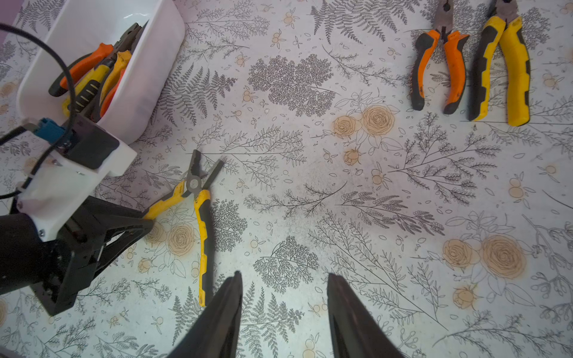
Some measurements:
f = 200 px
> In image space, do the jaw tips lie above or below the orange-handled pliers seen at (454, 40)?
below
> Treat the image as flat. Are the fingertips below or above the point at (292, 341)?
above
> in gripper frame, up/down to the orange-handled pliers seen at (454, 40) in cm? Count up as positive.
11.5
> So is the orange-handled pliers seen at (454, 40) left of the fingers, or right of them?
right
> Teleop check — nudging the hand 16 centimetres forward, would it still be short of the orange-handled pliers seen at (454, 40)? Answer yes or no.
yes
